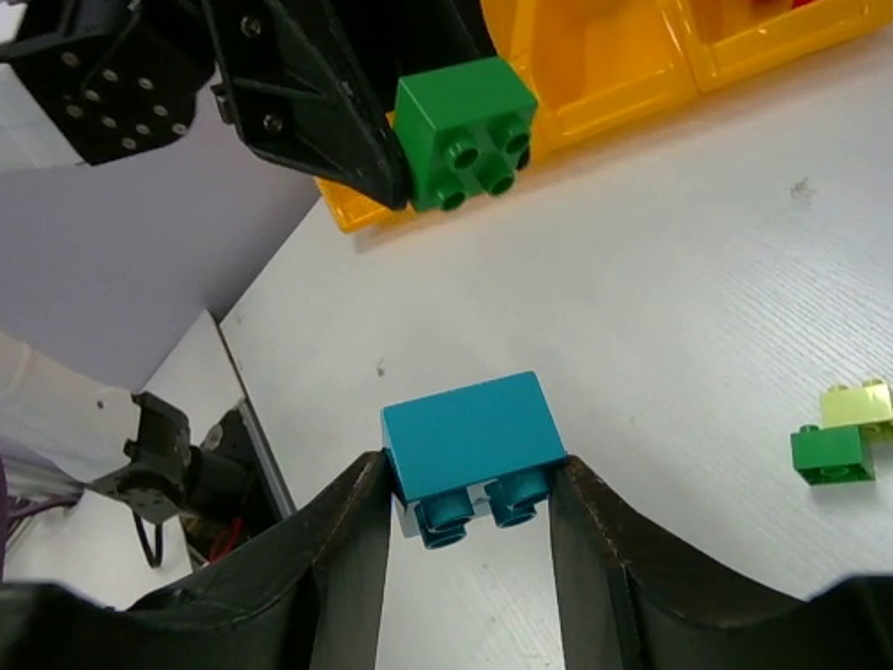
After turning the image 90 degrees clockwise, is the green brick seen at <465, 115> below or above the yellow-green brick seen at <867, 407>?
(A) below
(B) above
B
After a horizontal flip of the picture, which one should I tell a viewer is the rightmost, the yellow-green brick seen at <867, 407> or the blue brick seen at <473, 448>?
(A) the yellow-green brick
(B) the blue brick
B
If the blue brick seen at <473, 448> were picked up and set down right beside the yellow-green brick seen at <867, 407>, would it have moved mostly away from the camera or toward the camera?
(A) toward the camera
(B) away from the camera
B
